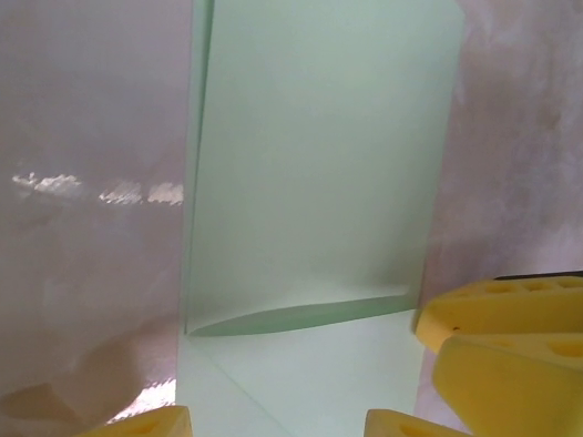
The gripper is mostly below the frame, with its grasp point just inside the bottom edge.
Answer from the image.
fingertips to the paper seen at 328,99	8 cm.
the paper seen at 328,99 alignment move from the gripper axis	1 cm to the right; 6 cm up.
